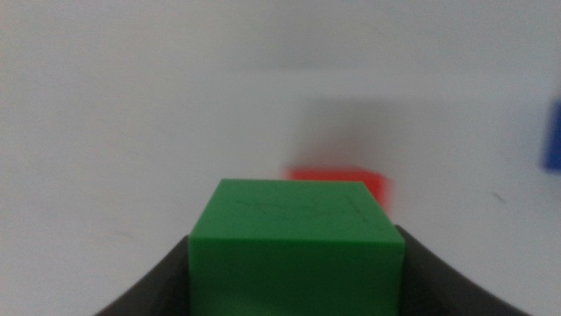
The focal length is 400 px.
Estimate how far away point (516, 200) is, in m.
0.266
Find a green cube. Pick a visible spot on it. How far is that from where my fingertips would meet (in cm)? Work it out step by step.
Where the fingertips would meet: at (297, 255), depth ≈ 11.9 cm
Green cube: at (296, 244), depth ≈ 11.0 cm
Forward = object depth - fingertip depth = 11.0 - 11.9 = -0.9 cm
Right of the fingertips ≈ 0.0 cm
Down from the fingertips ≈ -0.5 cm
Total distance = sqrt(forward^2 + right^2 + down^2) = sqrt((-0.9)^2 + 0.0^2 + (-0.5)^2) = 1.0 cm
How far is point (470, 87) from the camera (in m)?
0.258
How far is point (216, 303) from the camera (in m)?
0.104
